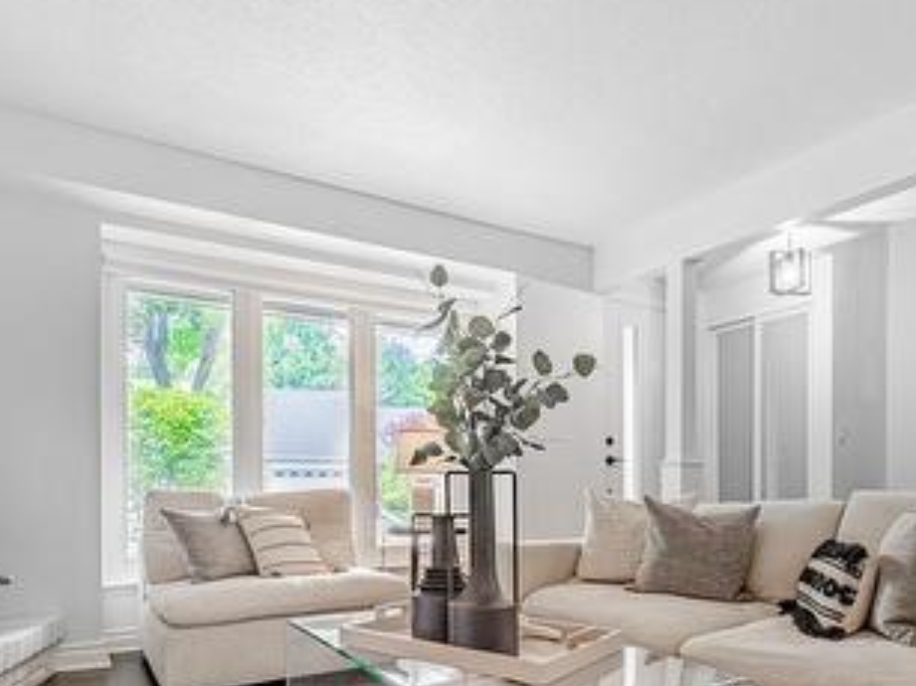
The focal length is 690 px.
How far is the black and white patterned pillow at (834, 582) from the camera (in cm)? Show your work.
Endpoints: (829, 537), (829, 639)
True span ≈ 30.1 cm
Span in the image = 639 - 537 = 102 px
Depth = focal length · true span / span in the image = 690 · 30.1 / 102 = 203.6 cm
